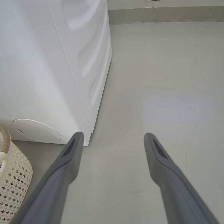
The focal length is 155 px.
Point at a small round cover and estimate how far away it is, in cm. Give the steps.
Position in the image: (36, 130)
Edges: (12, 123), (60, 139)
Size in the image = sqrt((60 - 12)^2 + (139 - 123)^2) = 51 px
Physical size: about 10.4 cm
Distance from the camera = focal length * physical size / size in the image = 155 * 10.4 / 51 = 31.6 cm
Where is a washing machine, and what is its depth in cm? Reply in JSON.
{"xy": [3, 61], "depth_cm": 19.5}
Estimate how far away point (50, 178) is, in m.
0.069
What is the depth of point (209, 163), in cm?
32.1
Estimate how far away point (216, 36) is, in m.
0.646
